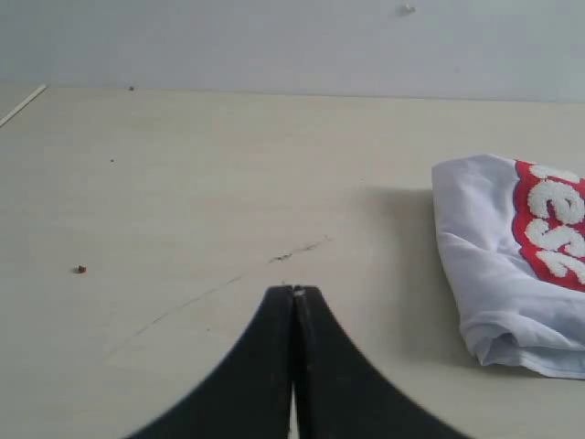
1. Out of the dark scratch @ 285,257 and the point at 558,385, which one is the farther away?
The dark scratch @ 285,257
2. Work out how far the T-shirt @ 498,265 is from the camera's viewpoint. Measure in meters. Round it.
0.33 meters
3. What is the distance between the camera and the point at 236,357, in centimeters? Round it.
8 centimeters
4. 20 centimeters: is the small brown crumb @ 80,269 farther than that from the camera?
Yes
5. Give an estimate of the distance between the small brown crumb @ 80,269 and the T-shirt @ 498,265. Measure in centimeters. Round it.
32 centimeters
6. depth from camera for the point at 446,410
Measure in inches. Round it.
11 inches
